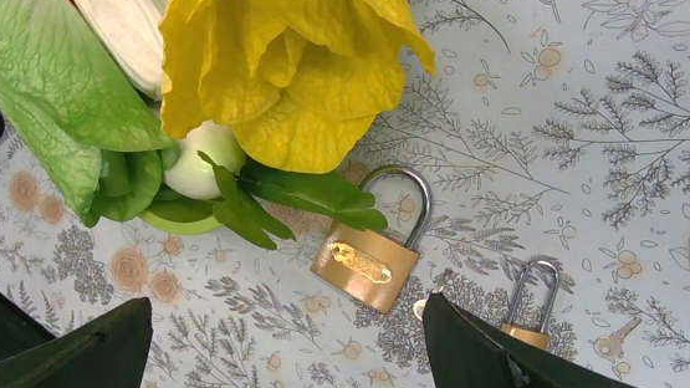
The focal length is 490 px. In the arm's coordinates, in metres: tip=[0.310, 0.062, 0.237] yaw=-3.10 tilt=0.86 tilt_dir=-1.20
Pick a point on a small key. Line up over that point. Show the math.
Small key: at (609, 342)
Where the gripper would land: (397, 253)
Error right in the image ~ 0.136 m
Error up in the image ~ -0.055 m
Image right, in the arm's axes = (cos(yaw), sin(yaw)) = (cos(-3.10), sin(-3.10)) = (-0.999, -0.042)
Image up, in the arm's axes = (-sin(yaw), cos(yaw)) = (0.042, -0.999)
Move = error right * image right + error up * image up = 0.136 * (-0.999, -0.042) + (-0.055) * (0.042, -0.999) = (-0.138, 0.049) m
New position = tip + move = (0.310, 0.062) + (-0.138, 0.049) = (0.172, 0.111) m
Distance to move = sqrt((-0.138)**2 + 0.049**2) = 0.146 m
Already lined up (within 0.02 m)? 0.146 >= 0.02, so no
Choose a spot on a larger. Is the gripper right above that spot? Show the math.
Larger: at (363, 263)
Where the gripper would land: (397, 253)
Error right in the image ~ -0.024 m
Error up in the image ~ -0.008 m
Image right, in the arm's axes = (cos(yaw), sin(yaw)) = (cos(-3.10), sin(-3.10)) = (-0.999, -0.042)
Image up, in the arm's axes = (-sin(yaw), cos(yaw)) = (0.042, -0.999)
Move = error right * image right + error up * image up = -0.024 * (-0.999, -0.042) + (-0.008) * (0.042, -0.999) = (0.024, 0.009) m
New position = tip + move = (0.310, 0.062) + (0.024, 0.009) = (0.334, 0.071) m
Distance to move = sqrt(0.024**2 + 0.009**2) = 0.026 m
Lined up (within 0.02 m)? 0.026 >= 0.02, so no
